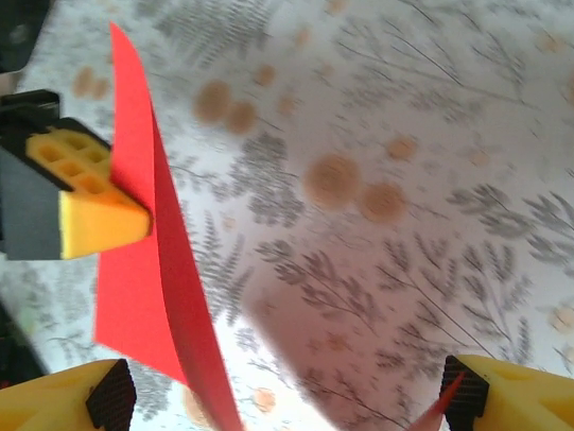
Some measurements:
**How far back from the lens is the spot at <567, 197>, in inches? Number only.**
9

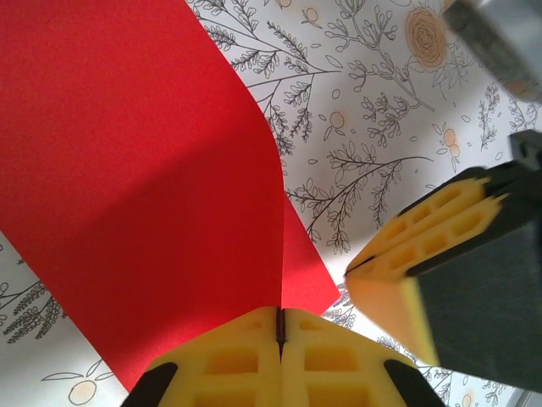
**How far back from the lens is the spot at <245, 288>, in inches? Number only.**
6

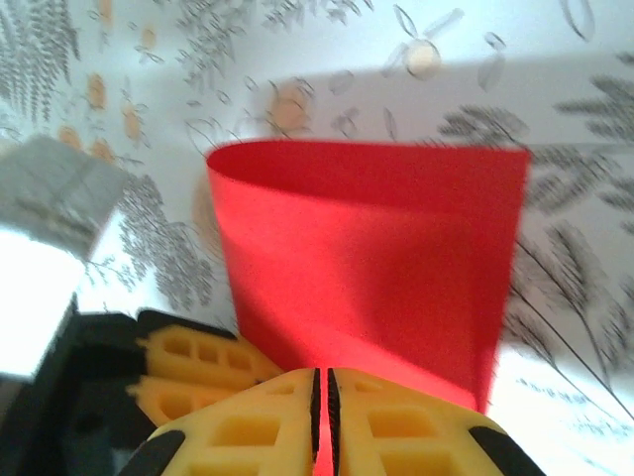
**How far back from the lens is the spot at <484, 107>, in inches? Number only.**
4

